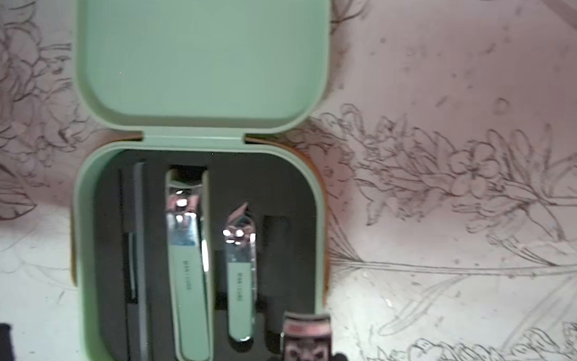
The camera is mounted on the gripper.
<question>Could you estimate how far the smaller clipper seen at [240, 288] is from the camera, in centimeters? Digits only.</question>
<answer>15.5</answer>
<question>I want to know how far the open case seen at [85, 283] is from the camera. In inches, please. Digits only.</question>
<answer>6.3</answer>
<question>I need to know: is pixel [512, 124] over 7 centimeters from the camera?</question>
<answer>yes</answer>
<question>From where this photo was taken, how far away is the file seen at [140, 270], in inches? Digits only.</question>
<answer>6.3</answer>
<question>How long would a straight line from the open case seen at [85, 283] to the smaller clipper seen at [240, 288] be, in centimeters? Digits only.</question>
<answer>6.9</answer>
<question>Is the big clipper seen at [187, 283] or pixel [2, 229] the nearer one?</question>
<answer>big clipper seen at [187, 283]</answer>
